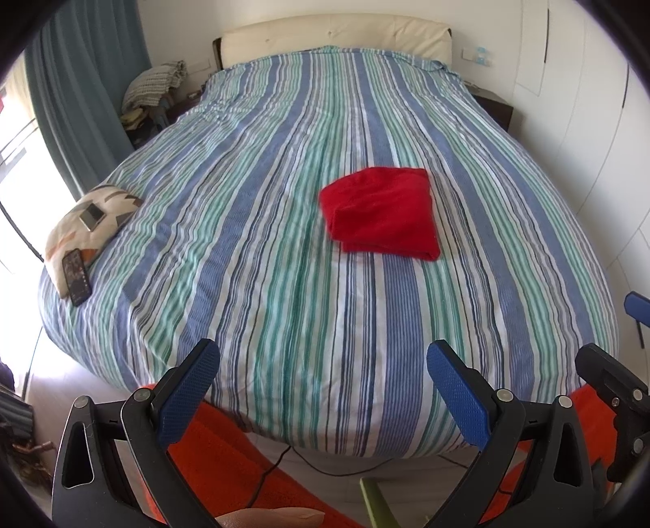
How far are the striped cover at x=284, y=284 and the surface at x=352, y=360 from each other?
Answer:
About 6.3 inches.
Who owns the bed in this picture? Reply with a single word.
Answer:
Unknown
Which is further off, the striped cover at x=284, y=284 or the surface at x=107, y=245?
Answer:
The surface at x=107, y=245.
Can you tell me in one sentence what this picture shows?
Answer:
A bedroom seen from above the foot of a bed with a striped cover, with a folded red cloth and a patterned cushion on it, and black gripper jaws with blue pads in the foreground.
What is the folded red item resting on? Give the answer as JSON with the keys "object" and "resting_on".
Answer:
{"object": "folded red item", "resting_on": "bed"}
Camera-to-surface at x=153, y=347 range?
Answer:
About 13.3 inches.
